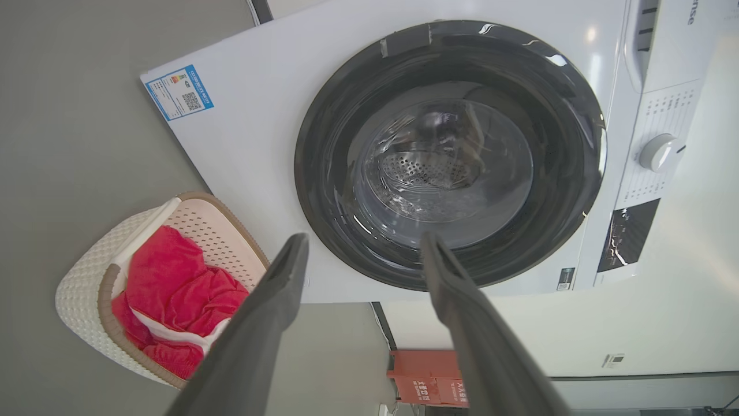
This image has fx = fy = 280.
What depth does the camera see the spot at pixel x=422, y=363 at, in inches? 60.4 inches.
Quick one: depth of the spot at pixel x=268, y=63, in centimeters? 41.1 centimeters.
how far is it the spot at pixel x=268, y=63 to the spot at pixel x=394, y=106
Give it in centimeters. 19.5 centimeters.
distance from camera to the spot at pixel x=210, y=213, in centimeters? 45.5 centimeters.
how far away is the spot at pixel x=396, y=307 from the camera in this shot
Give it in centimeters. 140.2 centimeters.
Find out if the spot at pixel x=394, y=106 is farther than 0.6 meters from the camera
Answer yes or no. No.
